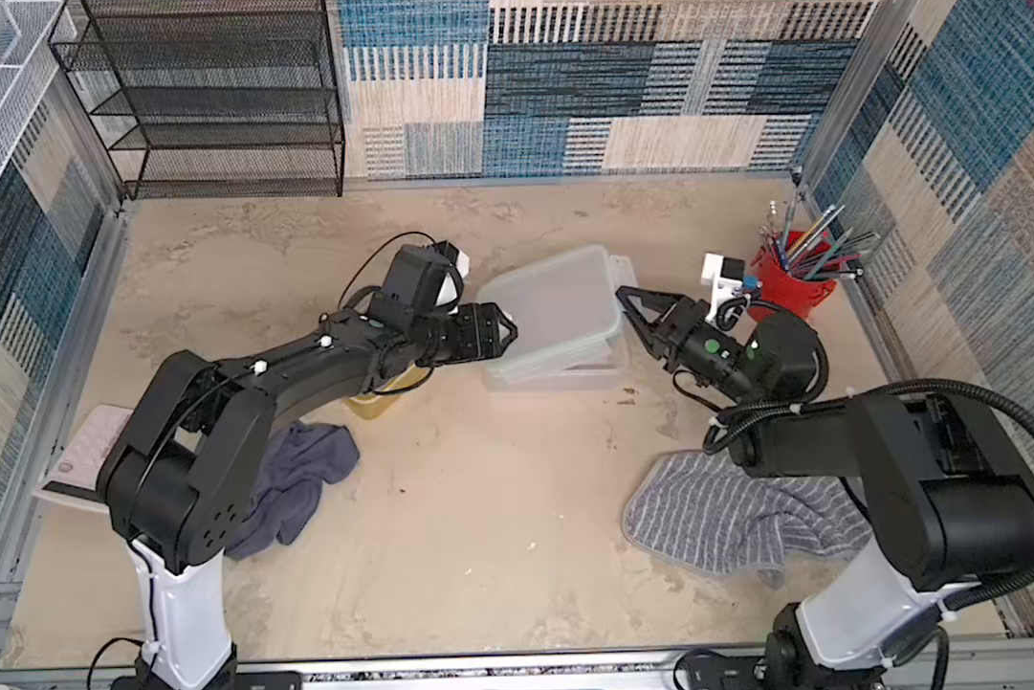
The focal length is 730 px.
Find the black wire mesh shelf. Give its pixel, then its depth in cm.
(189, 85), 111.1 cm
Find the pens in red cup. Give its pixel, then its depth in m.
(812, 250), 1.001 m
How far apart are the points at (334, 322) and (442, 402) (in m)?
0.308
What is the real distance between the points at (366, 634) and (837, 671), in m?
0.461
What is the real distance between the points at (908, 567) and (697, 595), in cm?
37.4
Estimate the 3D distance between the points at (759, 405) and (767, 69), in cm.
60.4
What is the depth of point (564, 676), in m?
0.784
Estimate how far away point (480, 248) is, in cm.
114.4
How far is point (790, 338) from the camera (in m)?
0.724
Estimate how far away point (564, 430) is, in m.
0.939
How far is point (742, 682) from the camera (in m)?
0.758
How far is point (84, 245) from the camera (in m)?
1.191
